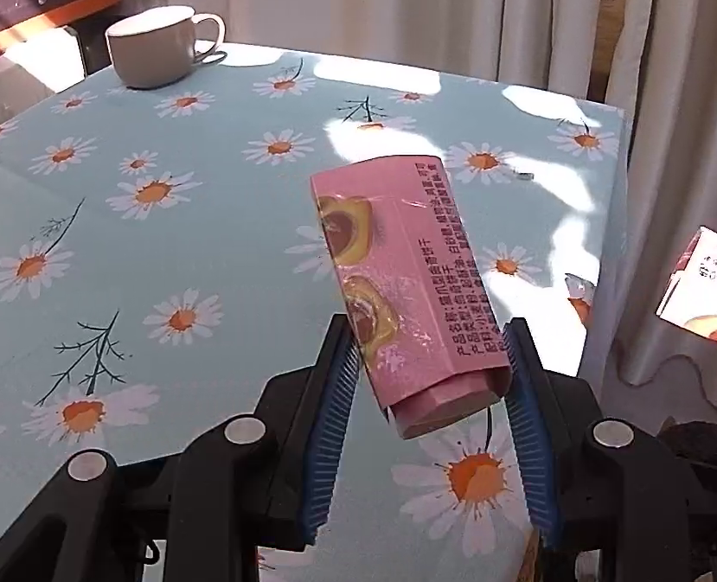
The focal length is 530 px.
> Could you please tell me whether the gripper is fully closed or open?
Open, with its jaws apart
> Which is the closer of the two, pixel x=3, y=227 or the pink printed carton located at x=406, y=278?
The pink printed carton located at x=406, y=278.
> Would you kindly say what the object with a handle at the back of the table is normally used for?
Drinking beverages
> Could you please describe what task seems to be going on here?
The gripper seems to be picking up or placing a pink package at the table.
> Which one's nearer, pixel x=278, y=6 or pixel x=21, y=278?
Pixel x=21, y=278.
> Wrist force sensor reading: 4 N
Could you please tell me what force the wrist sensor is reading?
The wrist force sensor is reading 4 N.
